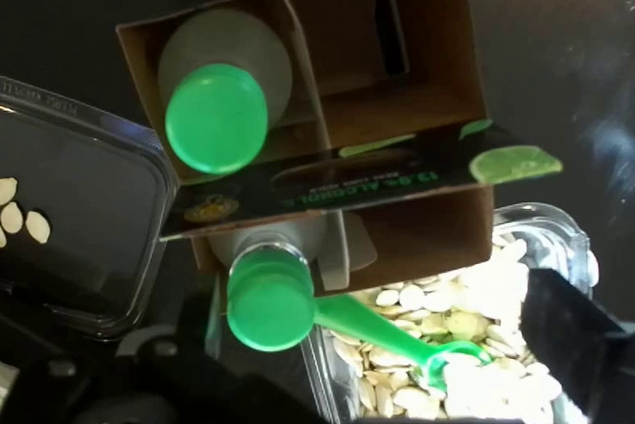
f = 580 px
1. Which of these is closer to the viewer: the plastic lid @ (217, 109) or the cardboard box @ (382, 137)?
The plastic lid
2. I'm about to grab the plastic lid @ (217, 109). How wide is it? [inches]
1.0 in
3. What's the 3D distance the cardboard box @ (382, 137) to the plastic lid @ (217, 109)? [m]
0.072 m
